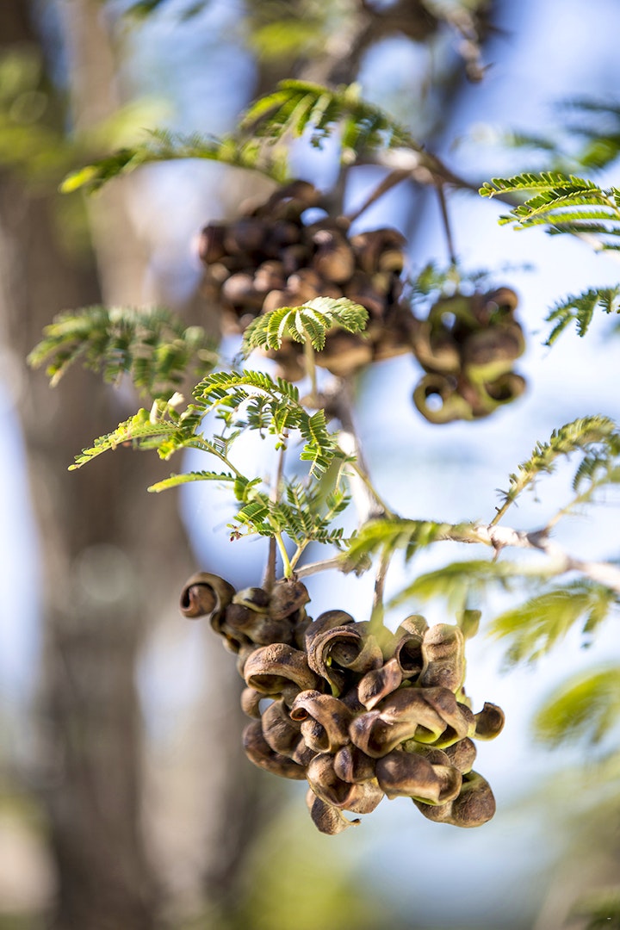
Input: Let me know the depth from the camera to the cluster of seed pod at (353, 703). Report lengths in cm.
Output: About 29.4 cm.
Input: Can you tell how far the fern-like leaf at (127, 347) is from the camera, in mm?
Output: About 380 mm.
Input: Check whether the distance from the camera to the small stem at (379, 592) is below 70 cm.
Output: yes
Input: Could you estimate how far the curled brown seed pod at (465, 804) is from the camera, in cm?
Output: Maybe 30.0 cm.
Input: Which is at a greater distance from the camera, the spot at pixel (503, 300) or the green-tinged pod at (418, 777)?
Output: The spot at pixel (503, 300) is the more distant one.
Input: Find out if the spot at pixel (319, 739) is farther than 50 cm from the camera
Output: no
